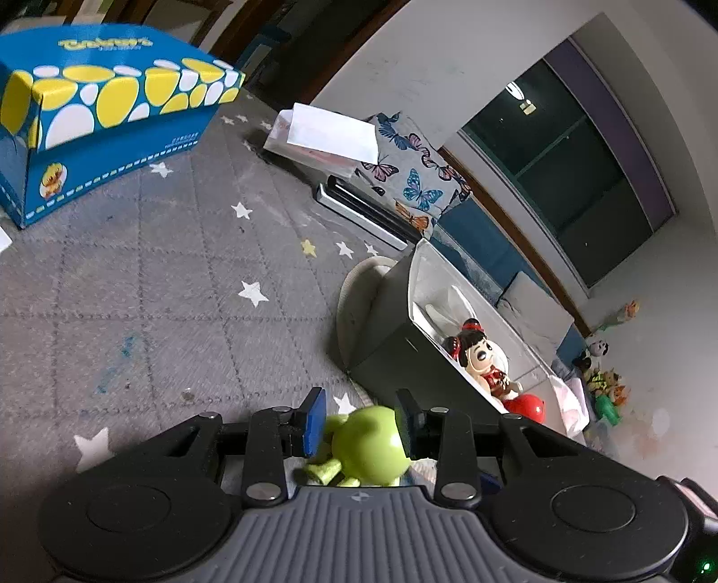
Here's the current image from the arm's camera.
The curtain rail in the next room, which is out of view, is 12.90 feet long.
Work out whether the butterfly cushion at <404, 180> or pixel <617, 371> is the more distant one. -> pixel <617, 371>
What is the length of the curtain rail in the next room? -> 12.90 feet
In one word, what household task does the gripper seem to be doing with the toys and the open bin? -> Tidying
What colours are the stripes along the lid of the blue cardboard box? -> The lid of the blue box has yellow and white spots, not stripes.
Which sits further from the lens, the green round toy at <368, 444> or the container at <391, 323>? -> container
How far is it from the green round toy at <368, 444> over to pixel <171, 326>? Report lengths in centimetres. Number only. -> 13.1
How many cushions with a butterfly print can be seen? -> One cushion
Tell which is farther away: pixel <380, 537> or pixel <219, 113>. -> pixel <219, 113>
